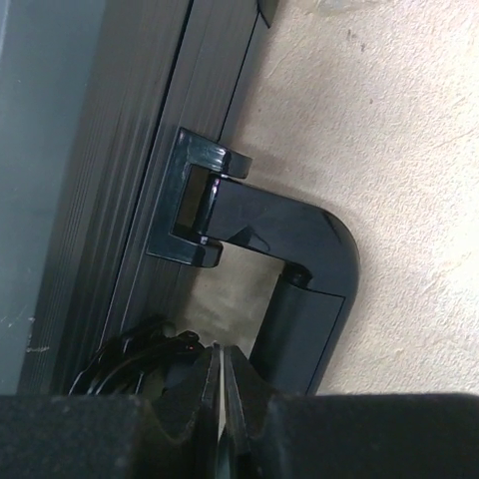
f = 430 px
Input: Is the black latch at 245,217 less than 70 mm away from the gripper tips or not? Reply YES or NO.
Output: YES
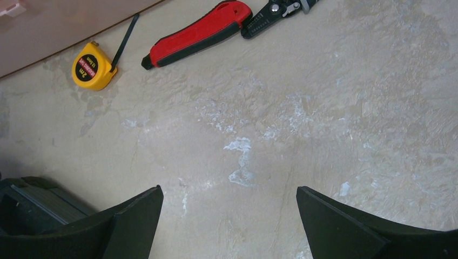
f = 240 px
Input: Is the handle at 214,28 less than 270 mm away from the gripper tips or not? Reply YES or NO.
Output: YES
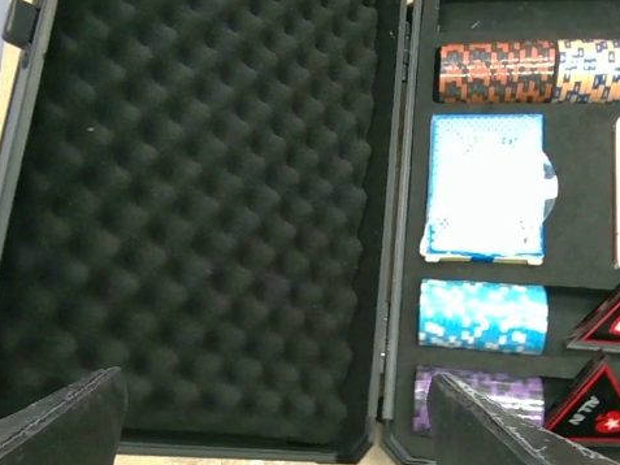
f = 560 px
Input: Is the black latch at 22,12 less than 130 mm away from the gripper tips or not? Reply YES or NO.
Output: NO
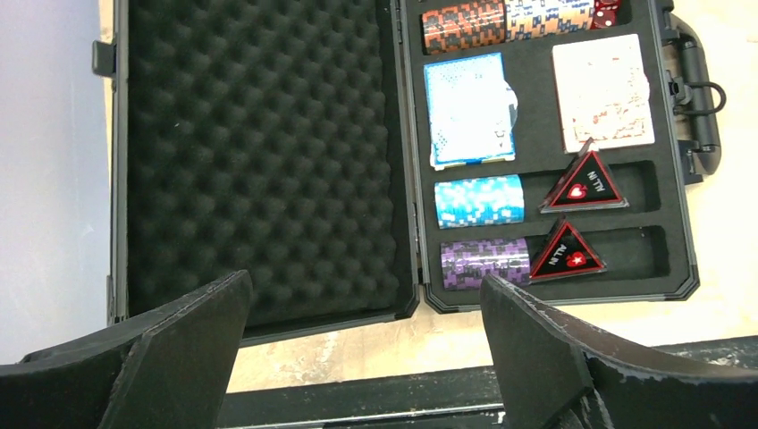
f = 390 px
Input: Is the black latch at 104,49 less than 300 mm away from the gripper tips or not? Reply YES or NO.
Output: YES
